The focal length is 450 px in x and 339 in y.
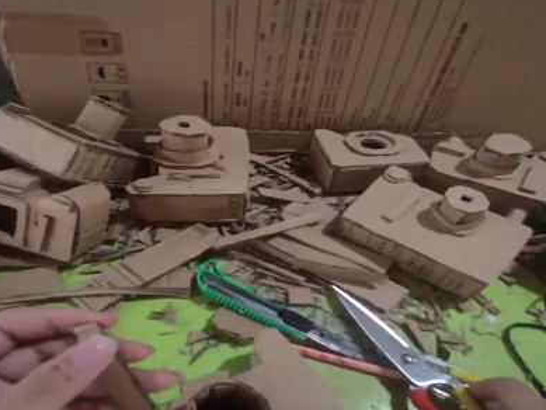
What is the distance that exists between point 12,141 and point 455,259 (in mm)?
414

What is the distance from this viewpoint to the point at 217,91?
0.50 m

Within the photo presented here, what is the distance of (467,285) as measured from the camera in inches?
15.84

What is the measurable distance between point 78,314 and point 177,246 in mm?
225

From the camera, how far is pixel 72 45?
0.45 m

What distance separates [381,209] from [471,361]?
0.617 ft

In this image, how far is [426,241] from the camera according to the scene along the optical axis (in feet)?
1.36

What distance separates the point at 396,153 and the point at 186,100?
24.5 cm

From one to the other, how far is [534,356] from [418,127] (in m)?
0.35

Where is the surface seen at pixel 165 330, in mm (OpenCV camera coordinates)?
(-90, 139, 371)

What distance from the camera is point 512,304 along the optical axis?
0.44 meters

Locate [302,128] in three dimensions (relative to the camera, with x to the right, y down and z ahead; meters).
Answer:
(0.035, -0.121, 0.551)

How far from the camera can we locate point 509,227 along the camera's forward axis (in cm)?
42.6

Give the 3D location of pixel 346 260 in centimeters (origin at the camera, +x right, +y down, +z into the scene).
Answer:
(6.9, 7.0, 42.9)

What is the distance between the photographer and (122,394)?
192mm

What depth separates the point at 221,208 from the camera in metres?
0.44

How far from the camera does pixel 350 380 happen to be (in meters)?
0.36

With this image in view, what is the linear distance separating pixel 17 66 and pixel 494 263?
0.53 m
